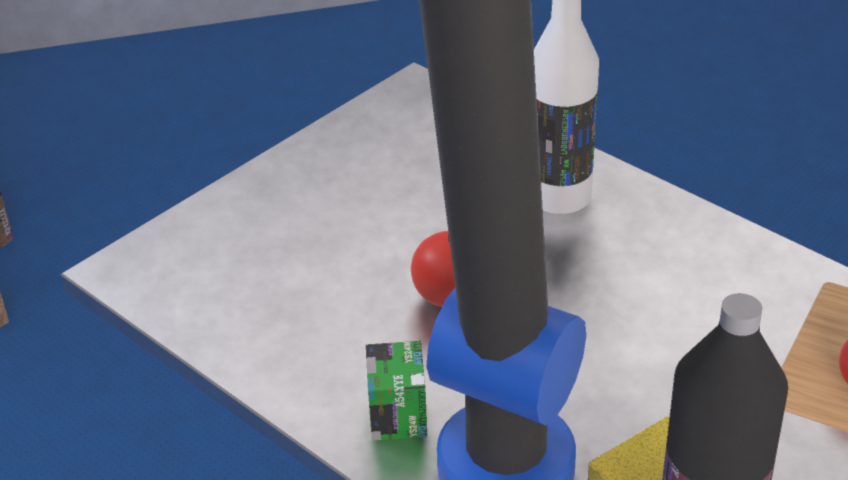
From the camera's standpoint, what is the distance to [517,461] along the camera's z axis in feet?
4.241

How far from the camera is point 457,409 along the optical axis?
1.417 meters

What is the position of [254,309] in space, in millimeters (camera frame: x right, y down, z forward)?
(-184, 75, 1542)

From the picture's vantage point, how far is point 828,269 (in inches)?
61.59

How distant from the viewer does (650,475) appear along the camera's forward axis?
1.305 metres

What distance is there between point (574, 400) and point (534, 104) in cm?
47.2

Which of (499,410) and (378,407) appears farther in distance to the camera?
(378,407)

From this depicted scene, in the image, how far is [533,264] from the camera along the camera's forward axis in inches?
44.74

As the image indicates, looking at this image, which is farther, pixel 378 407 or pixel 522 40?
pixel 378 407

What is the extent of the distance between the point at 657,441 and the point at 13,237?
2097 mm

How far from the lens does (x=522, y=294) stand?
115.1cm

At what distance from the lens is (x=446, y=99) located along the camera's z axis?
1010 millimetres

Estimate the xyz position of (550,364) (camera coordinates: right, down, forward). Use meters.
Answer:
(0.107, 0.105, 1.198)

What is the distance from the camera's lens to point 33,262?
3.033 meters

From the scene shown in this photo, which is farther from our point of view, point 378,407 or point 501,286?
point 378,407

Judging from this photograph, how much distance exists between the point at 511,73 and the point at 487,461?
444 millimetres

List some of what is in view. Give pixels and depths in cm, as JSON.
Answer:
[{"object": "box", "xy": [396, 390], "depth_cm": 134.5}]

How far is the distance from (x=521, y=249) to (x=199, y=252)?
0.606 meters
